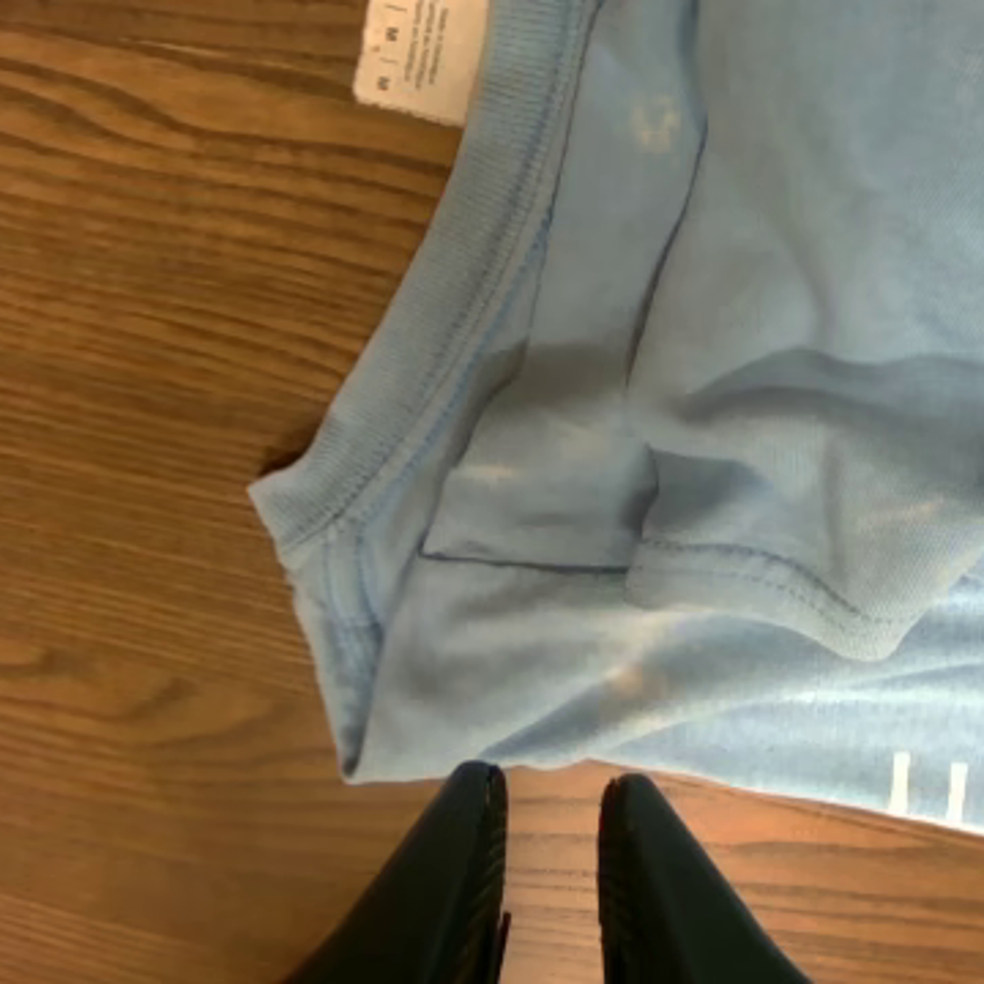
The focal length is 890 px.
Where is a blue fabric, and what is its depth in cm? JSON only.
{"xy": [862, 476], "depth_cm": 17.6}
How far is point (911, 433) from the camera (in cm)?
17.5
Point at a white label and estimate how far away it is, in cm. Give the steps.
Pixel: (430, 64)
Opposite edges: (364, 42), (480, 65)
Size in the image = sqrt((480 - 364)^2 + (65 - 42)^2) = 118 px
Real size: about 2.2 cm
Depth = focal length * real size / size in the image = 890 * 2.2 / 118 = 16.6 cm
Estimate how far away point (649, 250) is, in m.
0.18
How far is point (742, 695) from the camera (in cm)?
21.5
